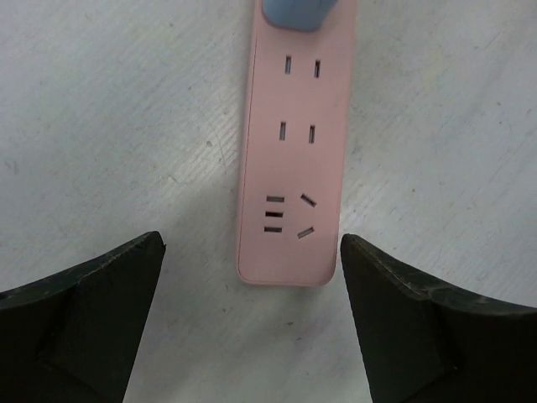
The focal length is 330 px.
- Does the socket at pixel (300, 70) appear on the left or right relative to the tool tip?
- right
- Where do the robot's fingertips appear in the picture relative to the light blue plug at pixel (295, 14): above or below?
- below
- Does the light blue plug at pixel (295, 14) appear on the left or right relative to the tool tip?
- right
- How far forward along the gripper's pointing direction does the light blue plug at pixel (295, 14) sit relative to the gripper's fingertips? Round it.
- roughly 0.06 m
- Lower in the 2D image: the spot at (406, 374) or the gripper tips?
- the spot at (406, 374)
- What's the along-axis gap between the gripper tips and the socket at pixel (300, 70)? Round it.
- roughly 0.05 m
